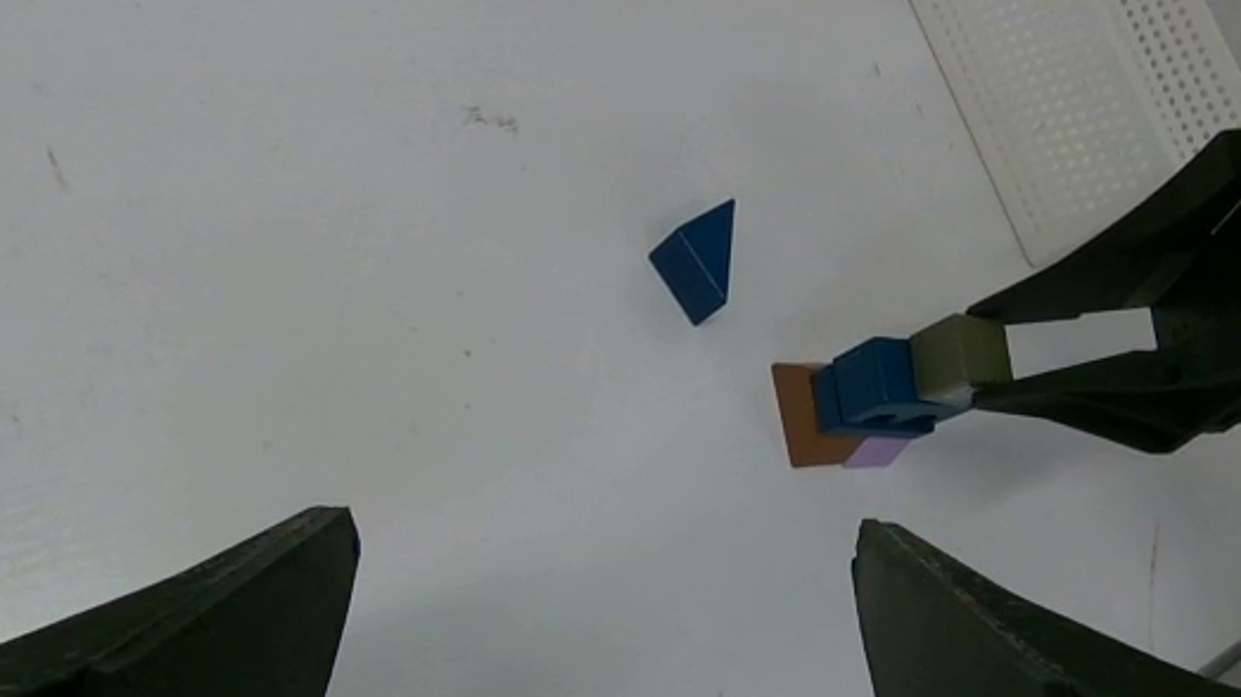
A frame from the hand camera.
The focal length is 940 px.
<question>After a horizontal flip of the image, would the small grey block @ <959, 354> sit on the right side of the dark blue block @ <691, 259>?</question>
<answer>No</answer>
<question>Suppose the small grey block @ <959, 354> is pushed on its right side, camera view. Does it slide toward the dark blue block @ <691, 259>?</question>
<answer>Yes</answer>
